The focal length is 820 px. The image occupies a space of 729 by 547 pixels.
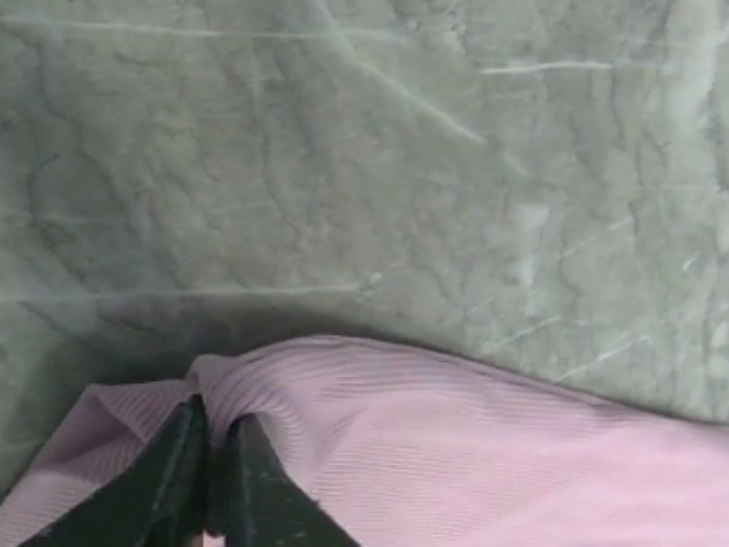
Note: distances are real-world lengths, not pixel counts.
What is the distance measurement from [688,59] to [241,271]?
10.6 cm

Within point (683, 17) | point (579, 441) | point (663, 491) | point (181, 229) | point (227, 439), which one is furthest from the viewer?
point (663, 491)

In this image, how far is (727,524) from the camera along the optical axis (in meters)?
0.30

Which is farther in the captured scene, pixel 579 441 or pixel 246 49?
pixel 579 441

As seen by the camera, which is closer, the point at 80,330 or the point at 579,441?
the point at 80,330

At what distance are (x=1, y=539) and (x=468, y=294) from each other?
119 mm

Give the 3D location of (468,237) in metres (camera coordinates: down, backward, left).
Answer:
(-0.008, -0.188, -0.022)

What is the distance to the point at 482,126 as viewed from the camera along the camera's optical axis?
6.85 inches

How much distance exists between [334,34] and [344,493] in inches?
4.59

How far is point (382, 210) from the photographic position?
174 millimetres

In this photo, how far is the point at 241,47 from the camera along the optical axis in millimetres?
142

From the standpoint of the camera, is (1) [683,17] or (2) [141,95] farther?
(1) [683,17]

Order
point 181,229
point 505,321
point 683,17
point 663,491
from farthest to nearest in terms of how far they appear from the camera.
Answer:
point 663,491
point 505,321
point 683,17
point 181,229

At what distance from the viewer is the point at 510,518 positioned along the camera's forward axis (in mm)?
248

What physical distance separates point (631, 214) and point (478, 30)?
7.0cm

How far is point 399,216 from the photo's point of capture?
0.18m

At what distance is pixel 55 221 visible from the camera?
0.14 m

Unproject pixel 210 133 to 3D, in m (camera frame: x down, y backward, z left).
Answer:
(-0.025, -0.148, 0.028)

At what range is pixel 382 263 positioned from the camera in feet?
0.59

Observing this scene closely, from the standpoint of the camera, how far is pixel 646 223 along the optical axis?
211mm

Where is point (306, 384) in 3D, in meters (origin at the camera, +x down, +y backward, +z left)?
(0.025, -0.180, 0.013)

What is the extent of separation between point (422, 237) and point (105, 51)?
0.261ft

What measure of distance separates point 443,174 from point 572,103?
0.03 meters
